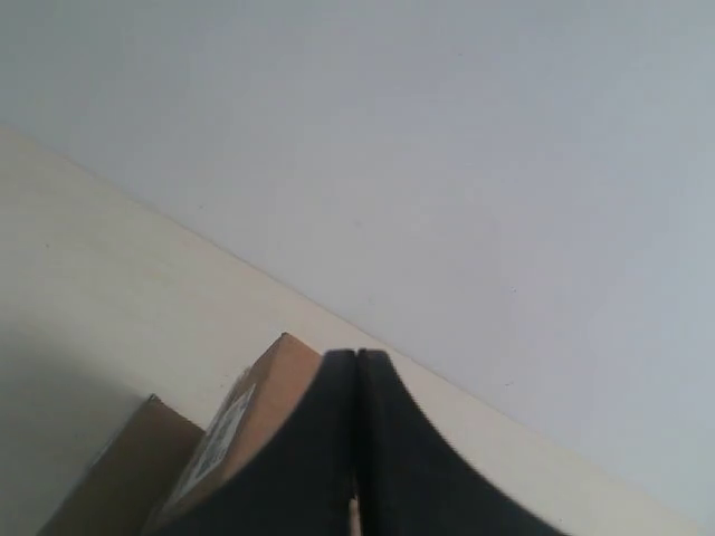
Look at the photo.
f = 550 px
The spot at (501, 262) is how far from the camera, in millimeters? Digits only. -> 722
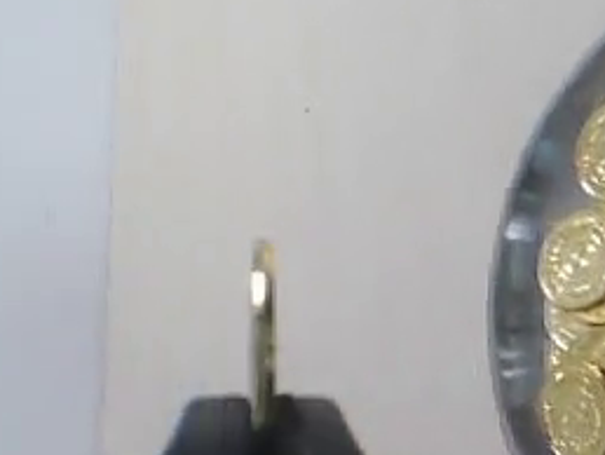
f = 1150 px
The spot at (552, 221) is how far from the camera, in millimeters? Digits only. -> 404
